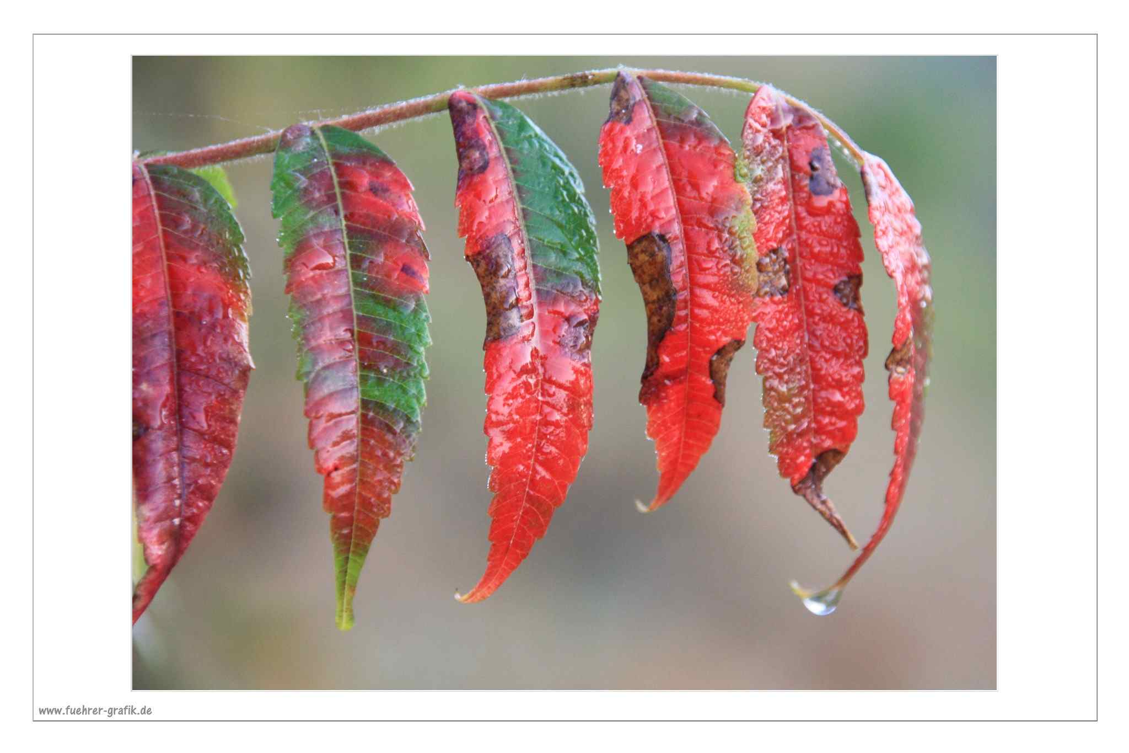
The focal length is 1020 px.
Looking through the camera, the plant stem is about 0.19 m away.
